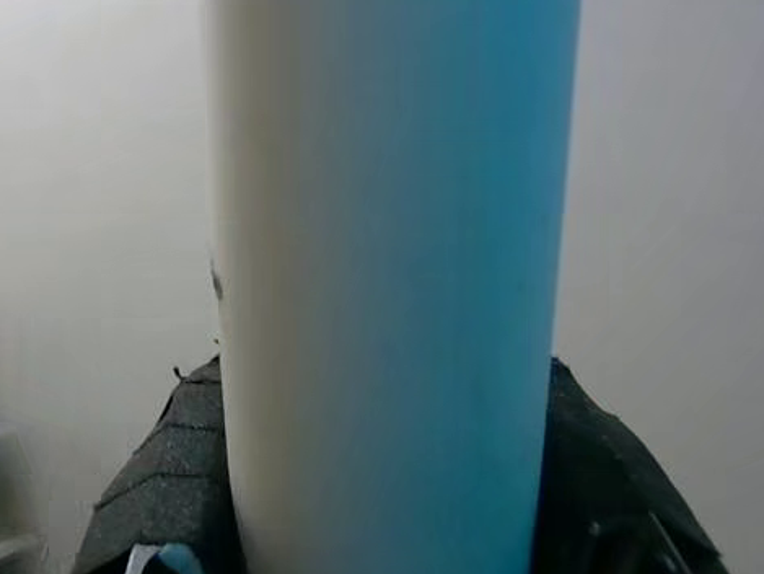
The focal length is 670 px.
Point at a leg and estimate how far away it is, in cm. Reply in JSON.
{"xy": [391, 276], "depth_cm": 5.5}
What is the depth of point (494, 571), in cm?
6.4
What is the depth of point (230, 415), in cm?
6.5
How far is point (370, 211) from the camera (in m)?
0.06
